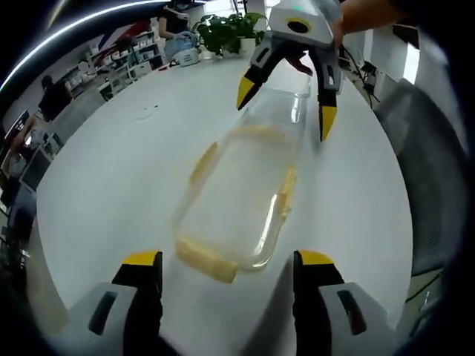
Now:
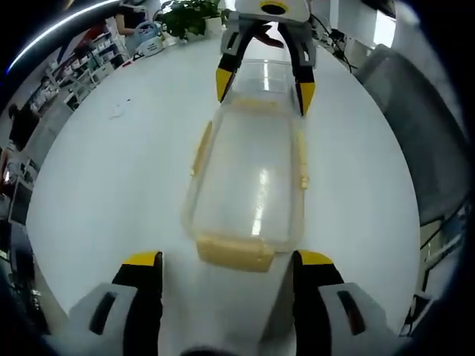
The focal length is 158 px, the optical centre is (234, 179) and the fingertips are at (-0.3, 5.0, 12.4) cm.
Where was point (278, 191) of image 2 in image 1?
[262, 216]
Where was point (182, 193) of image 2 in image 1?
[176, 202]
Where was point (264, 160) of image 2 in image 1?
[259, 187]
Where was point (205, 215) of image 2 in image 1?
[191, 224]
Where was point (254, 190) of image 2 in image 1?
[241, 212]
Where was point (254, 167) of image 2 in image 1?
[248, 191]
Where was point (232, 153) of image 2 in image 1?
[231, 174]
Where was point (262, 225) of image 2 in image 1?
[240, 242]
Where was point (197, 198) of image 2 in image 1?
[187, 208]
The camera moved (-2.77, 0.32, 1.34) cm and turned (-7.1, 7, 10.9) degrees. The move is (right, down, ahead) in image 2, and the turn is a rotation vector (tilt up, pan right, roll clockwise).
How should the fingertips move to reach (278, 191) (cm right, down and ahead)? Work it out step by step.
In image 1: (262, 216)
Lens distortion: small
With the camera's turn undone = (262, 216) rotated by (7.1, -7, -10.9) degrees = (247, 192)
Parallax in x = 247 − 278 = -31 px
Pixels from centre = 247 − 234 = 13 px
Depth = (focal length × move right − pixels from centre × move ahead) ÷ parallax = (158 × (-2.77) − 13 × 1.34) ÷ (-31) = (-437.66 − 17.42) ÷ (-31) = -455.08 ÷ (-31) = 14.7 cm
Right of the camera = (x − centre x) × depth ÷ focal length = (278 − 234) × 14.7 ÷ 158 = 4.1 cm
Down from the camera = (y − centre y) × depth ÷ focal length = (191 − 179) × 14.7 ÷ 158 = 1.1 cm
Offset = (right, down, depth) − fingertips = (4.1, 1.1, 14.7) − (-0.3, 5.0, 12.4) = (4.4, -3.9, 2.3) cm
Would closing now pinch that exact spot? no
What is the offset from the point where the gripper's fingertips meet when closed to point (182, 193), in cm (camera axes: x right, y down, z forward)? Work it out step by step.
In image 1: (176, 202)
Lens distortion: too large to triangulate
Depth by eye ≈ 15.7 cm
Right of the camera ≈ -5.4 cm
Down from the camera ≈ 1.5 cm
Offset = (right, down, depth) − fingertips = (-5.4, 1.5, 15.7) − (-0.3, 5.0, 12.4) = (-5.1, -3.5, 3.3) cm
Would closing now pinch that exact spot? no
